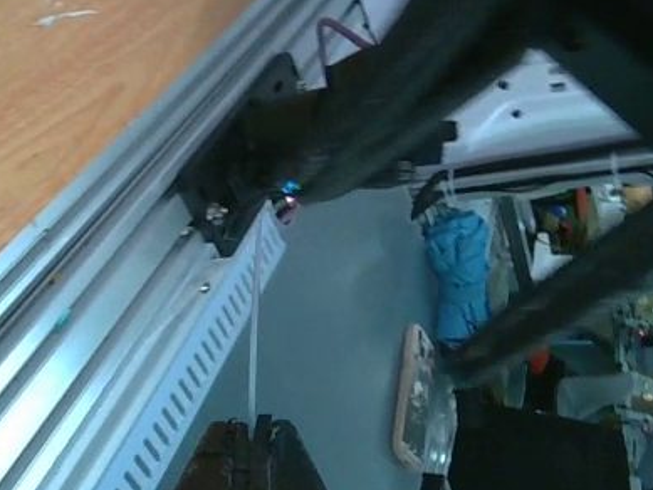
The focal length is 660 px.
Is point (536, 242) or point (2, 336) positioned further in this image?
point (536, 242)

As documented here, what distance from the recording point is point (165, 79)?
0.413 m

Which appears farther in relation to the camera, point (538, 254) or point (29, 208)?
point (538, 254)

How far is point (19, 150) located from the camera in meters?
0.305

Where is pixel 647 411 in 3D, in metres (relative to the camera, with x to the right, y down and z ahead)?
(1.320, 0.691, 2.925)

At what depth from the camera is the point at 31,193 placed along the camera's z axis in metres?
0.310

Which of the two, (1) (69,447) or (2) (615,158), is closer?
(1) (69,447)

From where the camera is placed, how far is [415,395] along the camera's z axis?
738 mm

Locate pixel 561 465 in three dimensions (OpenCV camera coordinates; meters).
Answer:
(0.467, 0.442, 1.398)

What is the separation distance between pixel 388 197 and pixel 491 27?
24.42 inches

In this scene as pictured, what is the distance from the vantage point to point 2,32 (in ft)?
0.981

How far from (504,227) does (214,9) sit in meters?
0.938

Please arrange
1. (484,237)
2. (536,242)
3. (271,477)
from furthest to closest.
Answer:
1. (536,242)
2. (484,237)
3. (271,477)

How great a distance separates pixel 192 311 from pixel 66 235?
106 millimetres

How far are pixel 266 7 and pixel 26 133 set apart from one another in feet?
0.975

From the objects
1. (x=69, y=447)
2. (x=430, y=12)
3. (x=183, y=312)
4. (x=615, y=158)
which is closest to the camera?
(x=430, y=12)

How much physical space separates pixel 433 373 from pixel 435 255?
0.481ft

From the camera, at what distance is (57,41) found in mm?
332

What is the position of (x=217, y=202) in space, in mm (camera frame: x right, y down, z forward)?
(-73, -29, 434)

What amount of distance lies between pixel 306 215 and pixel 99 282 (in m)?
0.250

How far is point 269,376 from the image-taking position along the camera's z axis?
1.629ft

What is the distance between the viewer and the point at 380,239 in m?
0.723

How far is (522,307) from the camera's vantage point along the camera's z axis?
100 mm
